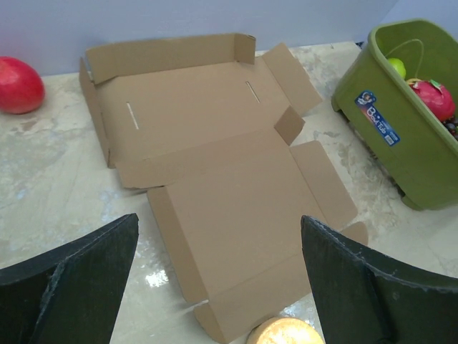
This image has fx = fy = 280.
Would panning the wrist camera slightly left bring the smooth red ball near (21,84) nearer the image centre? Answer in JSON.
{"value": "yes"}
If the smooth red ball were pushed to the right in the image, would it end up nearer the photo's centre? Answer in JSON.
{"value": "yes"}
